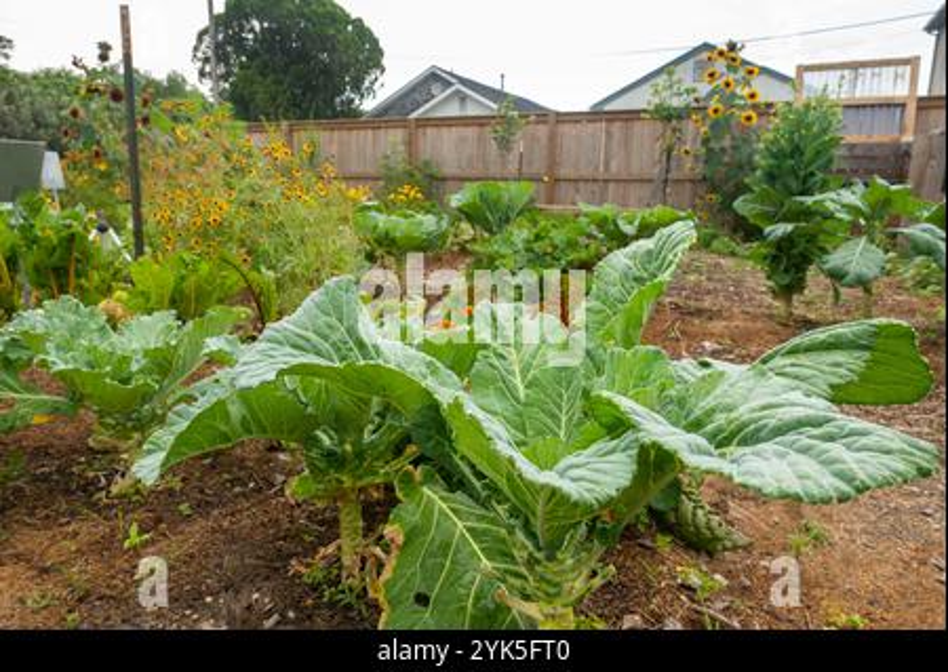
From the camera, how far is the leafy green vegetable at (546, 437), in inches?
~41.9 in
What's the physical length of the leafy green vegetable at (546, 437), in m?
~0.942 m
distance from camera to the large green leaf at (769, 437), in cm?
~99.2 cm
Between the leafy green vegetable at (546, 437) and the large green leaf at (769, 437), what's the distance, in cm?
~25.5 cm
